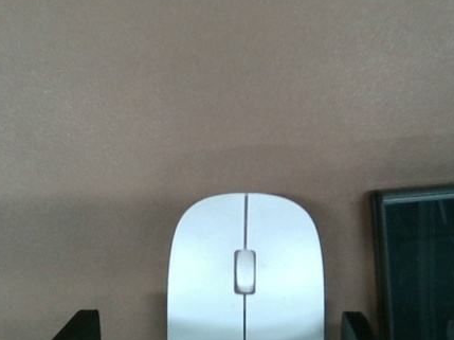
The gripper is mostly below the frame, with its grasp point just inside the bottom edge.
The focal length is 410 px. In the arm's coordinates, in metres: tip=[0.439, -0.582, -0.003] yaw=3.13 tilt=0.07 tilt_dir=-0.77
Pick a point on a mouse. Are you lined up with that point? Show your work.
Mouse: at (247, 307)
Where the gripper would land: (221, 335)
Offset right in the image: about 0.012 m
Offset up in the image: about 0.018 m
Image right, in the arm's axes = (cos(yaw), sin(yaw)) = (cos(3.13), sin(3.13)) = (-1.000, 0.012)
Image up, in the arm's axes = (-sin(yaw), cos(yaw)) = (-0.012, -1.000)
Move = offset right * image right + offset up * image up = 0.012 * (-1.000, 0.012) + 0.018 * (-0.012, -1.000) = (-0.012, -0.018) m
Goal = tip + move = (0.439, -0.582) + (-0.012, -0.018) = (0.427, -0.600) m
Distance to move = sqrt((-0.012)^2 + (-0.018)^2) = 0.022 m
Lined up (within 0.02 m)? 0.022 >= 0.02, so no
